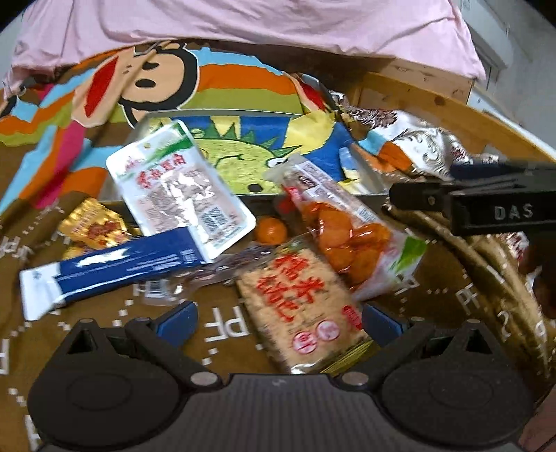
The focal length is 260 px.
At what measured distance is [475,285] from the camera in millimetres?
216

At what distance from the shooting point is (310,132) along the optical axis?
1.501ft

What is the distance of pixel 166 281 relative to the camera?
0.19 m

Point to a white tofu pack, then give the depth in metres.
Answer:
(177, 187), 0.238 metres

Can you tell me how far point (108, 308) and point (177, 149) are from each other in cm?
17.6

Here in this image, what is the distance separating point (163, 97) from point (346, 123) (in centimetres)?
38.4

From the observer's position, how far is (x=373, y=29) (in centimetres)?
50.0

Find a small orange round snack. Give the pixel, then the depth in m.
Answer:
(271, 229), 0.252 m

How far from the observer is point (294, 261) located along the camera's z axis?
0.20 m

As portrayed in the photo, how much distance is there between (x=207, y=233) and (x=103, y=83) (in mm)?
448

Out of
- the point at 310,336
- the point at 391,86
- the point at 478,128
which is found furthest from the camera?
the point at 391,86

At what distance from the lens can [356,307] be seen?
0.586ft

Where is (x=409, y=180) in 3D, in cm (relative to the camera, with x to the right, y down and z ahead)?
(18.5, -8.7, 33.1)

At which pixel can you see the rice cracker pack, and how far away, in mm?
[299,306], 176 mm

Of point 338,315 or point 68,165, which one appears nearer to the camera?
point 338,315

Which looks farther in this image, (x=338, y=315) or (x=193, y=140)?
(x=193, y=140)

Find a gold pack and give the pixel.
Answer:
[92,225]

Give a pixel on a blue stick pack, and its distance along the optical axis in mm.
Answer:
(115, 267), 172 mm

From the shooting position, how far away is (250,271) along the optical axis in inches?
7.62

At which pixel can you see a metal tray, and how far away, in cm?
(216, 113), 42.1 cm

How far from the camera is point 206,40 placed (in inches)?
19.91

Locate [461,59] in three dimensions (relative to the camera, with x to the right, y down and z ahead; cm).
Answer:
(56.2, -56.6, 49.3)

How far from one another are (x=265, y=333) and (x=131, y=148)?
9.23 inches
